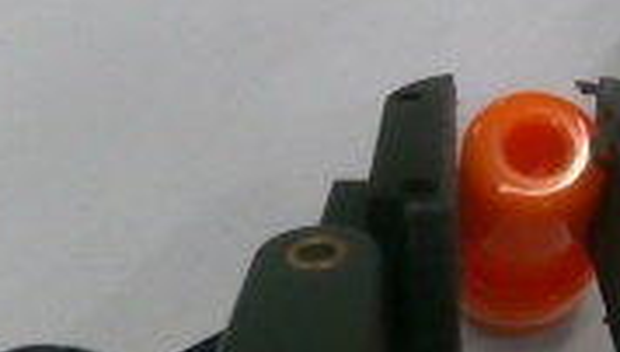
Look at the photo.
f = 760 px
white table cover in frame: Yes
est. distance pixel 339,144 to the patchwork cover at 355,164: Not in frame
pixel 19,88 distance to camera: 6 in
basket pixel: No basket in view
